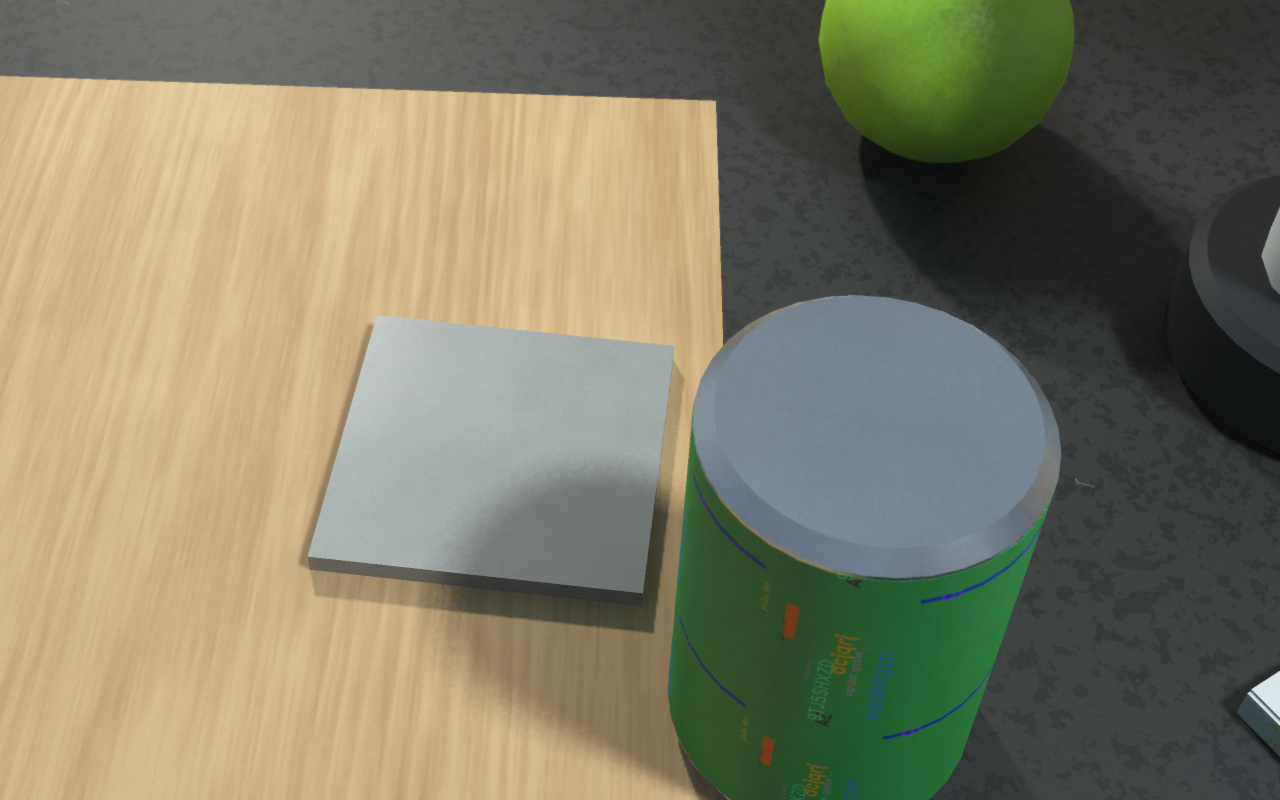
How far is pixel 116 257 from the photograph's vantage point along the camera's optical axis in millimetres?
523

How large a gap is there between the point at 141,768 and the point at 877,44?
291mm

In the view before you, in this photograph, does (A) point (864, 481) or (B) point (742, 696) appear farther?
(B) point (742, 696)

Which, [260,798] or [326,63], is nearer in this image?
[260,798]

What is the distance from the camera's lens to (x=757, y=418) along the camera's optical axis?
34.5 centimetres

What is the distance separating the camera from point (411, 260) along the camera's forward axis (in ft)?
1.727

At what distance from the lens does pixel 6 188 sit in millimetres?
541

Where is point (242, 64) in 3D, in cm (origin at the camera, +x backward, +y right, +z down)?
(-58.5, -13.4, -11.3)

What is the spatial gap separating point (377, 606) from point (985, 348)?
0.570ft

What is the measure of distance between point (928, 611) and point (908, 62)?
0.230 meters

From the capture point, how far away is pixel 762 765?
0.387 metres

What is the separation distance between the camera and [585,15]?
0.610 metres

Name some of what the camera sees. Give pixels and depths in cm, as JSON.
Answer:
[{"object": "can", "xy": [851, 547], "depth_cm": 32.6}]

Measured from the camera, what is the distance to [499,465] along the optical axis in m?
0.468

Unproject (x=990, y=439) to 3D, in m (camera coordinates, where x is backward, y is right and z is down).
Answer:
(-0.344, 0.069, 0.008)

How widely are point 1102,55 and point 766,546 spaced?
340 millimetres

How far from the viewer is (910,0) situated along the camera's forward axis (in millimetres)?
514

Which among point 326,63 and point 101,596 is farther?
point 326,63
